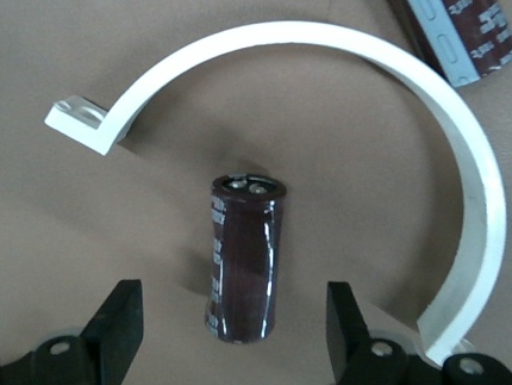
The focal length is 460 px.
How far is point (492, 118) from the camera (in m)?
0.18
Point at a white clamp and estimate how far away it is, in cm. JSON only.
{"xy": [425, 78], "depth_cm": 16.0}
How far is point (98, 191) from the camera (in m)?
0.20
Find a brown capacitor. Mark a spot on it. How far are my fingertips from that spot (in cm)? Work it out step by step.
Where the fingertips would meet: at (233, 318), depth ≈ 16.4 cm
Brown capacitor: at (244, 255), depth ≈ 16.7 cm
Forward = object depth - fingertip depth = 16.7 - 16.4 = 0.3 cm
Right of the fingertips ≈ 0.4 cm
Down from the fingertips ≈ -2.2 cm
Total distance = sqrt(forward^2 + right^2 + down^2) = sqrt(0.3^2 + 0.4^2 + (-2.2)^2) = 2.3 cm
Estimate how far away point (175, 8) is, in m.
0.18
